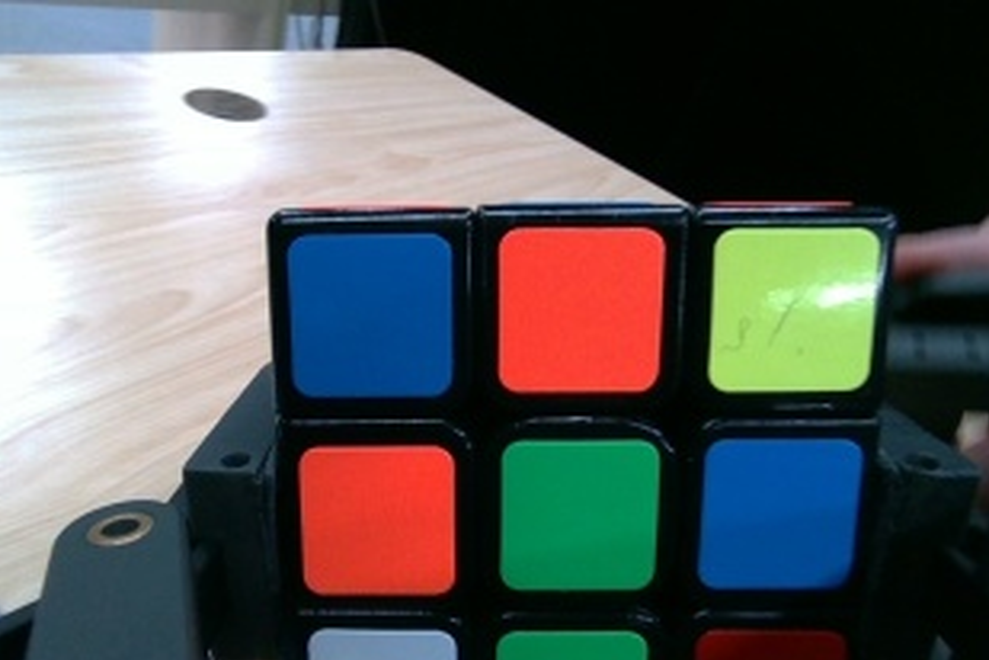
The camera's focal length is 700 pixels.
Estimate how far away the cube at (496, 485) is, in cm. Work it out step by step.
Real span ≈ 6.1 cm
Edges: (276, 485), (872, 485)
Span in the image = 872 − 276 = 596 px
Distance from the camera = focal length × real span ÷ span in the image = 700 × 6.1 ÷ 596 = 7.2 cm
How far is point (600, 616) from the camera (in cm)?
7.2
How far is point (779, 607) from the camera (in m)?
0.071
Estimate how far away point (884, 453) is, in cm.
7.2
